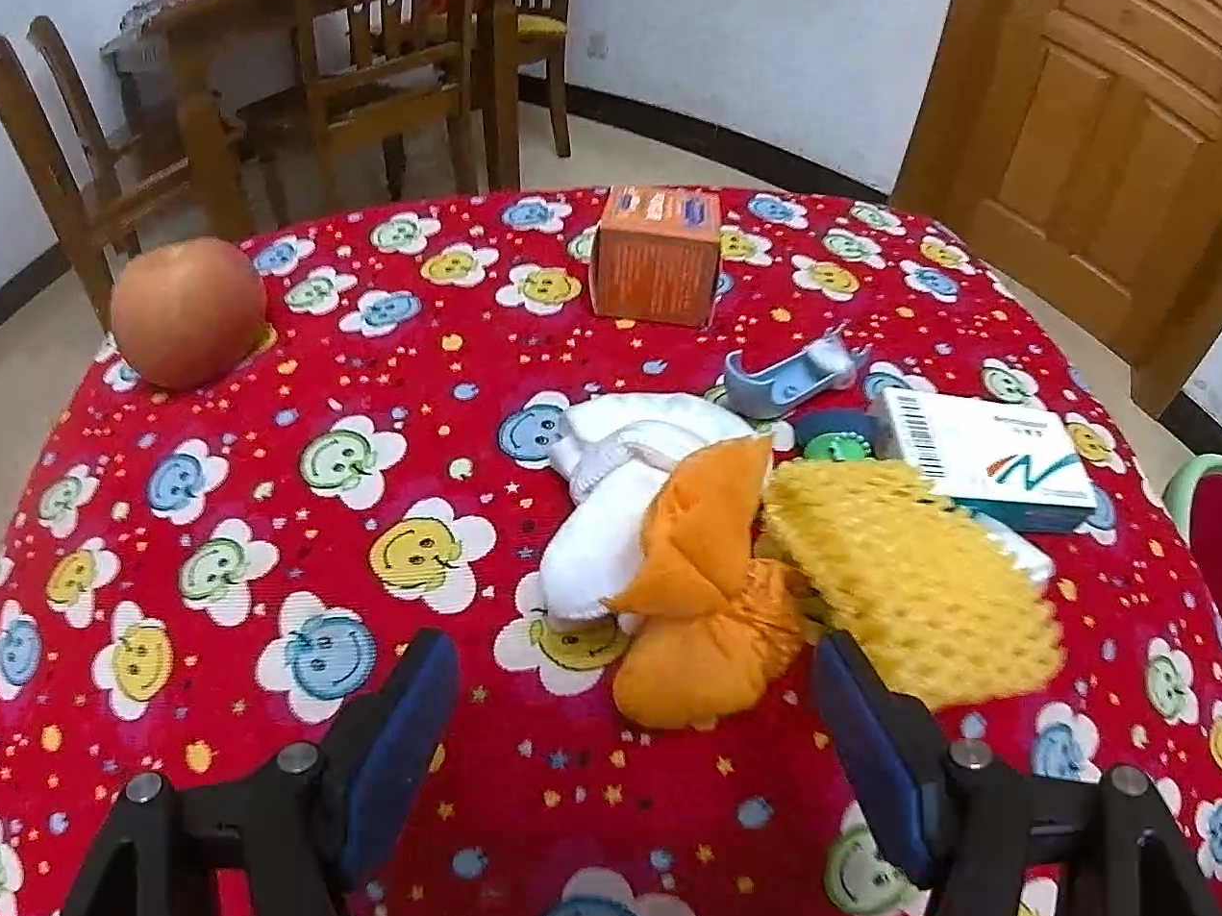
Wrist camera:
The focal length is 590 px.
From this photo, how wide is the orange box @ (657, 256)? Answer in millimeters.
49 mm
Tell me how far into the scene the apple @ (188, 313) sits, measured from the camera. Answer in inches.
7.2 in
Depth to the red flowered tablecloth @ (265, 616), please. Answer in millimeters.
149 mm
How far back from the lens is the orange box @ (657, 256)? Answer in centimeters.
21.8 cm
